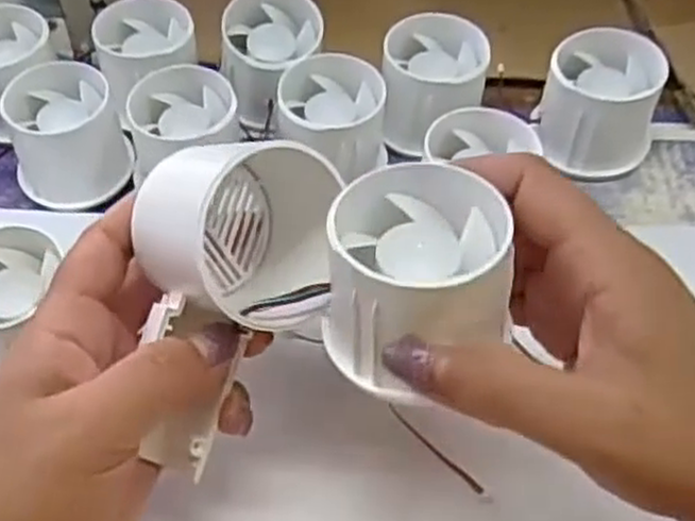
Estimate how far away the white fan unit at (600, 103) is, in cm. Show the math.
Edge pixels: (600, 27), (600, 179)
True size ≈ 7.4 cm
Size in the image = 179 − 27 = 152 px
Focal length ≈ 830 px
Distance from the camera = focal length × true size ÷ size in the image = 830 × 7.4 ÷ 152 = 40.4 cm
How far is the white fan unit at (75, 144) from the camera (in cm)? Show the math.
Edge pixels: (47, 62), (87, 208)
True size ≈ 7.5 cm
Size in the image = √((87 − 47)² + (208 − 62)²) = 151 px
Distance from the camera = focal length × true size ÷ size in the image = 830 × 7.5 ÷ 151 = 41.2 cm
